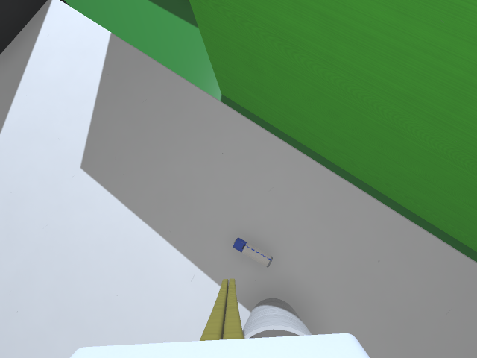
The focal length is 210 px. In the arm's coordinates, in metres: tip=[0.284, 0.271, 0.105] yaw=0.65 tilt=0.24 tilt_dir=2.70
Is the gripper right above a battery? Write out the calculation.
Battery: pixel (253, 252)
Spot straight below the gripper: (243, 254)
Error right in the image: about 0.013 m
Error up in the image: about 0.004 m
Image right, in the arm's axes = (cos(yaw), sin(yaw)) = (cos(0.65), sin(0.65)) = (0.796, 0.605)
Image up, in the arm's axes = (-sin(yaw), cos(yaw)) = (-0.605, 0.796)
Move = error right * image right + error up * image up = 0.013 * (0.796, 0.605) + 0.004 * (-0.605, 0.796) = (0.008, 0.011) m
Goal = tip + move = (0.284, 0.271) + (0.008, 0.011) = (0.292, 0.282) m
Length of the move = sqrt(0.008^2 + 0.011^2) = 0.014 m
Lined up (within 0.02 m)? 0.014 < 0.02, so yes
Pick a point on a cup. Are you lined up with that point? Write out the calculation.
Cup: pixel (273, 319)
Spot straight below the gripper: (243, 254)
Error right in the image: about 0.032 m
Error up in the image: about -0.042 m
Image right, in the arm's axes = (cos(yaw), sin(yaw)) = (cos(0.65), sin(0.65)) = (0.796, 0.605)
Image up, in the arm's axes = (-sin(yaw), cos(yaw)) = (-0.605, 0.796)
Move = error right * image right + error up * image up = 0.032 * (0.796, 0.605) + (-0.042) * (-0.605, 0.796) = (0.051, -0.014) m
Goal = tip + move = (0.284, 0.271) + (0.051, -0.014) = (0.335, 0.257) m
Length of the move = sqrt(0.051^2 + (-0.014)^2) = 0.053 m
Lined up (within 0.02 m)? 0.053 >= 0.02, so no
